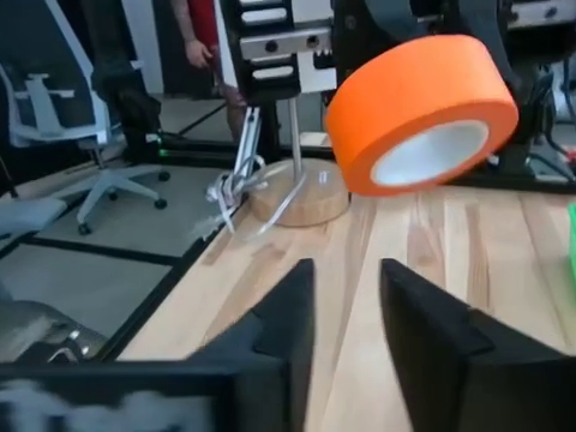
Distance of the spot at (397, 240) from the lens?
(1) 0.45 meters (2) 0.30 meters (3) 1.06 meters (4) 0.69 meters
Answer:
(1) 0.45 meters
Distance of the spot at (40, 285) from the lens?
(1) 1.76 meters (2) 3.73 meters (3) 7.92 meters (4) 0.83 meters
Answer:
(1) 1.76 meters
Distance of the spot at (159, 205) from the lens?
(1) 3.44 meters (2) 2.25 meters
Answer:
(2) 2.25 meters
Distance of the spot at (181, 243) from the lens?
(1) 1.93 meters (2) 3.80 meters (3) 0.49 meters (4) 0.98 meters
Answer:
(1) 1.93 meters
